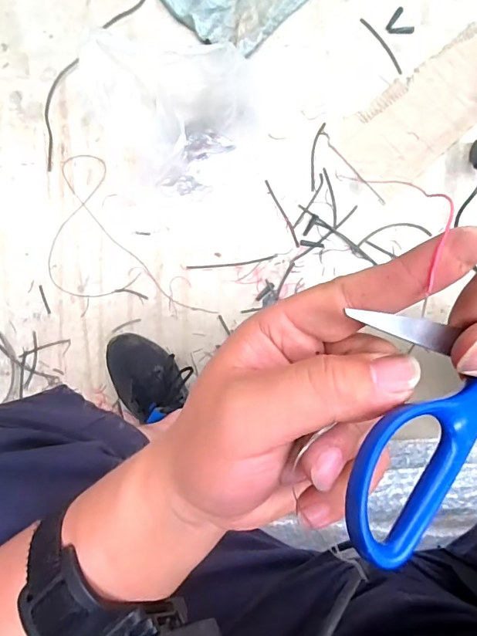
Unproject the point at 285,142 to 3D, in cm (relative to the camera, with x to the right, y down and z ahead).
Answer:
(7.7, -28.8, 71.9)

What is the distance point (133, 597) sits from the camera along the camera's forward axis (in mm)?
188

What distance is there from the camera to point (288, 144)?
0.720 meters

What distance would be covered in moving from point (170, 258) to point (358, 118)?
383 millimetres

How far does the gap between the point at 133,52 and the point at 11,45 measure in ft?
1.092

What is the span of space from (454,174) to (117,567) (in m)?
0.734

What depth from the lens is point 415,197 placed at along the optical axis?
70.6 centimetres

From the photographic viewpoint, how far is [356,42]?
724mm

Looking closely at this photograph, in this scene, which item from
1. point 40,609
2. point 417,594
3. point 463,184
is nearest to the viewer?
point 40,609

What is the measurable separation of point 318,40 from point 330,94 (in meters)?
0.096

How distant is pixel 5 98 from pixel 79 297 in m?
0.378

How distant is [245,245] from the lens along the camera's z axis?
2.394 feet

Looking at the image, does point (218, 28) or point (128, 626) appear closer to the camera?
point (128, 626)

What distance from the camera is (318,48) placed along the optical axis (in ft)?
2.383

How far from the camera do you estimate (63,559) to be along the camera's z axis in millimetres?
188

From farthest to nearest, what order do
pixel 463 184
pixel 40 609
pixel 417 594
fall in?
pixel 463 184 > pixel 417 594 > pixel 40 609

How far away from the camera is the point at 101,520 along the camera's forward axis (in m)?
0.186

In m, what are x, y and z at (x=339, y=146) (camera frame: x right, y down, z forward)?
(0.164, -0.280, 0.716)

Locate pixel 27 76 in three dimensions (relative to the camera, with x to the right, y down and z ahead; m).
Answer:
(-0.371, -0.424, 0.771)

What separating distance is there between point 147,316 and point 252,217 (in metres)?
0.243

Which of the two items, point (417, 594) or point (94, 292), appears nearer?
point (417, 594)

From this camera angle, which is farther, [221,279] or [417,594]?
[221,279]

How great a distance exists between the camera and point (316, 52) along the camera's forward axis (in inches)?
28.62
